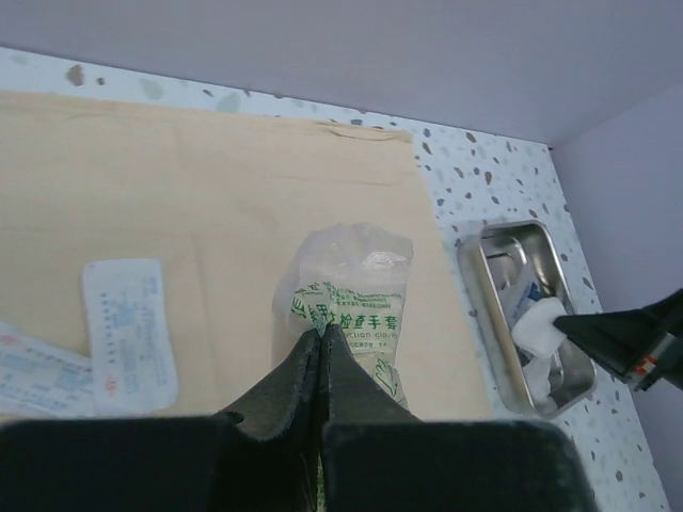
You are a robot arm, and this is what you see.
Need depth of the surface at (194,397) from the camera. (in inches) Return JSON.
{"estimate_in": 12.4}

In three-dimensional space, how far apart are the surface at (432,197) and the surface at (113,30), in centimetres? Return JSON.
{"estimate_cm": 38.0}

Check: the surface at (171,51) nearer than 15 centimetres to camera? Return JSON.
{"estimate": false}

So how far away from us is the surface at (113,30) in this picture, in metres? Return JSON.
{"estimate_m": 0.328}

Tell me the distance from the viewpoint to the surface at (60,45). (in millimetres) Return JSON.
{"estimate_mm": 330}

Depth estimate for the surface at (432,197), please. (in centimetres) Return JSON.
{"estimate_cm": 54.2}

